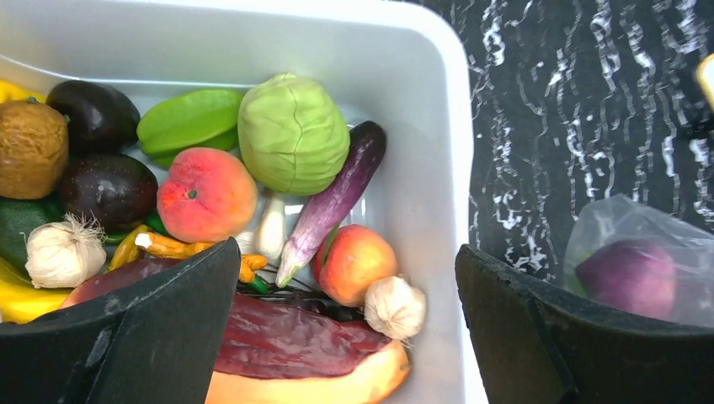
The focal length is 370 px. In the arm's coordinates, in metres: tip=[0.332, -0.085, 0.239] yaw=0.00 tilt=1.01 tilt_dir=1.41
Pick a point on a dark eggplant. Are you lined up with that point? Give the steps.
Dark eggplant: pixel (100, 111)
Going straight down, the gripper lands at: (301, 250)
Error right in the picture ≈ -0.157 m
Error up in the picture ≈ 0.104 m
Picture right, in the arm's axes = (cos(yaw), sin(yaw)) = (cos(0.00), sin(0.00)) = (1.000, 0.000)
Picture up, in the arm's axes = (-sin(yaw), cos(yaw)) = (0.000, 1.000)
Move = error right · picture right + error up · picture up = -0.157 · (1.000, 0.000) + 0.104 · (0.000, 1.000) = (-0.157, 0.104) m
Target = tip + move = (0.332, -0.085) + (-0.157, 0.104) = (0.175, 0.019) m
Distance to move = √((-0.157)² + 0.104²) = 0.188 m
Lined up (within 0.02 m)? 0.188 ≥ 0.02, so no
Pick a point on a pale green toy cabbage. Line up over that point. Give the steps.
Pale green toy cabbage: pixel (293, 132)
Going straight down, the gripper lands at: (301, 250)
Error right in the picture ≈ -0.014 m
Error up in the picture ≈ 0.084 m
Picture right, in the arm's axes = (cos(yaw), sin(yaw)) = (cos(0.00), sin(0.00)) = (1.000, 0.000)
Picture up, in the arm's axes = (-sin(yaw), cos(yaw)) = (0.000, 1.000)
Move = error right · picture right + error up · picture up = -0.014 · (1.000, 0.000) + 0.084 · (0.000, 1.000) = (-0.014, 0.084) m
Target = tip + move = (0.332, -0.085) + (-0.014, 0.084) = (0.318, -0.001) m
Distance to move = √((-0.014)² + 0.084²) = 0.085 m
Lined up to begin with (within 0.02 m)? 0.085 ≥ 0.02, so no
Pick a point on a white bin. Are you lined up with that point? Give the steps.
White bin: pixel (162, 48)
Going straight down, the gripper lands at: (301, 250)
Error right in the picture ≈ -0.109 m
Error up in the picture ≈ 0.146 m
Picture right, in the arm's axes = (cos(yaw), sin(yaw)) = (cos(0.00), sin(0.00)) = (1.000, 0.000)
Picture up, in the arm's axes = (-sin(yaw), cos(yaw)) = (0.000, 1.000)
Move = error right · picture right + error up · picture up = -0.109 · (1.000, 0.000) + 0.146 · (0.000, 1.000) = (-0.109, 0.146) m
Target = tip + move = (0.332, -0.085) + (-0.109, 0.146) = (0.223, 0.061) m
Distance to move = √((-0.109)² + 0.146²) = 0.182 m
Lined up (within 0.02 m)? 0.182 ≥ 0.02, so no
